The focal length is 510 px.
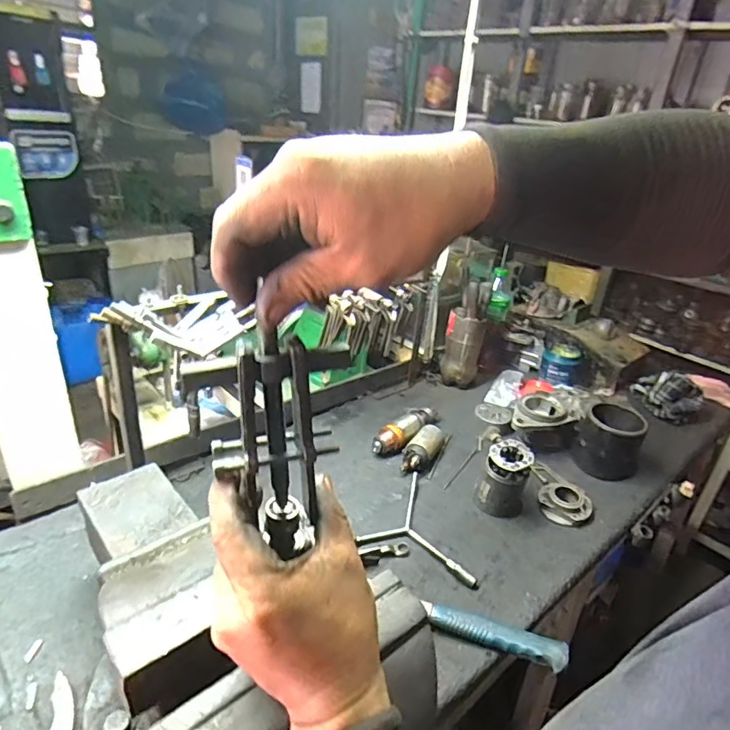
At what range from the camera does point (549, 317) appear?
140.8 cm

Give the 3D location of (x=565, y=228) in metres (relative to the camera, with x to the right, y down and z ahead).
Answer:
(0.125, -0.085, 0.317)

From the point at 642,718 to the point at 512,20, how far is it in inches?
103.92

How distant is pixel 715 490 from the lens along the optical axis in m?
1.773

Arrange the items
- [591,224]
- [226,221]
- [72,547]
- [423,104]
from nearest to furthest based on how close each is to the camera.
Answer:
[226,221] → [591,224] → [72,547] → [423,104]

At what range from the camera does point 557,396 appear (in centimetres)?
106.8

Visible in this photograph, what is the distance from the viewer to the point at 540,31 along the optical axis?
2.157 meters

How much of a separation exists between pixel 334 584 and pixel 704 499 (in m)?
2.025

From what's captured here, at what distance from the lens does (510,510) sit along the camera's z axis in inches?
35.31

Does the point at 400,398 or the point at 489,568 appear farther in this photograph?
the point at 400,398

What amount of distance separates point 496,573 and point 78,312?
2.516 meters

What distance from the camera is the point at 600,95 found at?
80.53 inches

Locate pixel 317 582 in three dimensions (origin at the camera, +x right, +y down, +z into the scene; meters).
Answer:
(-0.026, 0.122, 0.286)

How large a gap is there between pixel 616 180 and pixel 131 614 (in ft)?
1.447

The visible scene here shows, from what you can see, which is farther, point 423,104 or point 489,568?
point 423,104

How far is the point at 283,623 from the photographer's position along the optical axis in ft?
0.888

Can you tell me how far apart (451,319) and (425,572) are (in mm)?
622

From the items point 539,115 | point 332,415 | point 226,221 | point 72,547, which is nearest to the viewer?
point 226,221

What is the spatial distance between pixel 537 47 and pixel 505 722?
248.3 cm

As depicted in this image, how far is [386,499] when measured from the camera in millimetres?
901

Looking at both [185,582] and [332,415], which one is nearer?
[185,582]

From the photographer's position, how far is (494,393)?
4.049 ft

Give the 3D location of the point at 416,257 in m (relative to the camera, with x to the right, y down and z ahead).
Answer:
(0.026, -0.054, 0.259)
